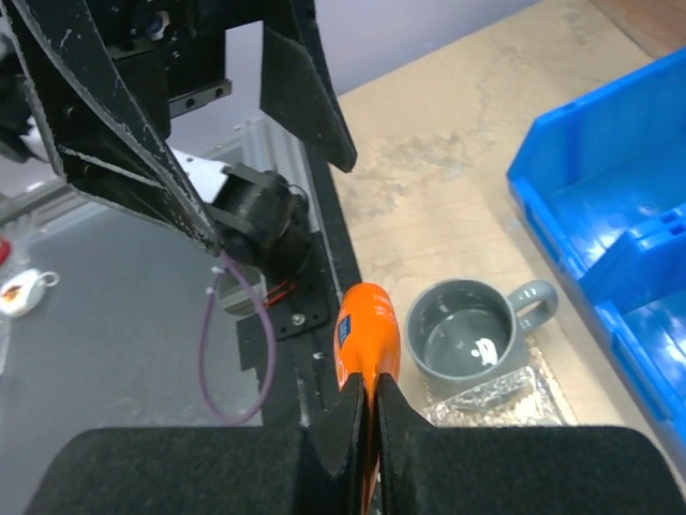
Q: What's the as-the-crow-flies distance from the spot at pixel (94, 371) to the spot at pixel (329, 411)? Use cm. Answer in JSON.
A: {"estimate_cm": 61.5}
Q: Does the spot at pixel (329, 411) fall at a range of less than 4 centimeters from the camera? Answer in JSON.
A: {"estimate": false}
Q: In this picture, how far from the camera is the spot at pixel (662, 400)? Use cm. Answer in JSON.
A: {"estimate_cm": 31.9}
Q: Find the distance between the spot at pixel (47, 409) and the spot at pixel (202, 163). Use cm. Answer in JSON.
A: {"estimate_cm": 39.9}
